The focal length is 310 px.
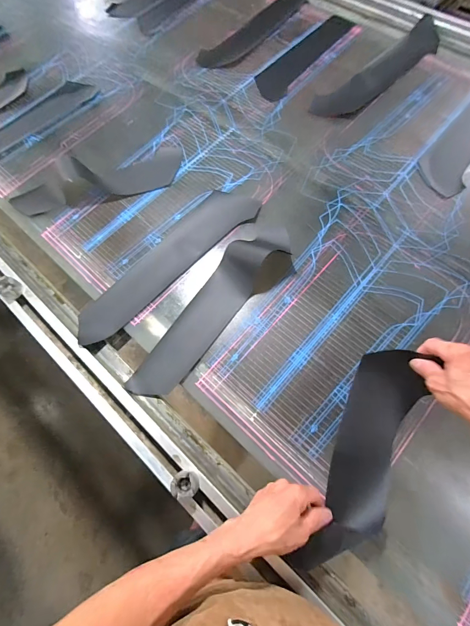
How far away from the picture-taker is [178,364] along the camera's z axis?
1.863 ft

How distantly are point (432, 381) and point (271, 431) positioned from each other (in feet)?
0.844

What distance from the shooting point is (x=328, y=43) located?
34.71 inches

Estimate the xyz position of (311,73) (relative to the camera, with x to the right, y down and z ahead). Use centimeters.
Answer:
(20.8, -64.9, 83.3)

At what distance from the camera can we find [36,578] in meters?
1.061

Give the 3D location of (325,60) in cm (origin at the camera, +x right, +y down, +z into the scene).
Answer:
(24.9, -69.7, 84.7)

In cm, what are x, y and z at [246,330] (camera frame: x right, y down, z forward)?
(2.3, 3.4, 59.0)

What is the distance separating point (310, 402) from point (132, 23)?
47.82 inches

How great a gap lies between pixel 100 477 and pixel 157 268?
97.3 cm

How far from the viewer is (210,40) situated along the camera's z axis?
0.901 m

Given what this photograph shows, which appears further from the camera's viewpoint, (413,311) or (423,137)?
(423,137)

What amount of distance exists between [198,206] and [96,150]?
298 millimetres

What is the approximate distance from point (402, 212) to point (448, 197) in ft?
0.375

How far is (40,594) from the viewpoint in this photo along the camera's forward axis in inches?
40.85

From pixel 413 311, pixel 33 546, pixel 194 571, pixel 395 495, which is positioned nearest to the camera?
pixel 194 571

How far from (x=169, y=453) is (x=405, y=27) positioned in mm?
1258

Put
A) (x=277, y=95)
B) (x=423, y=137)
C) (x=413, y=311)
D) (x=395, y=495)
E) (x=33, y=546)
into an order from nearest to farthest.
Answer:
1. (x=395, y=495)
2. (x=413, y=311)
3. (x=423, y=137)
4. (x=277, y=95)
5. (x=33, y=546)

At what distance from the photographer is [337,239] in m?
0.653

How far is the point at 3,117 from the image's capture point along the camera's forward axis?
32.51 inches

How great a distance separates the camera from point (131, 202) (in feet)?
2.331

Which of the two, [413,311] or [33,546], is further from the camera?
[33,546]

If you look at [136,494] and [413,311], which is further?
[136,494]

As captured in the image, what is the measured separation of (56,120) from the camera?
31.75 inches
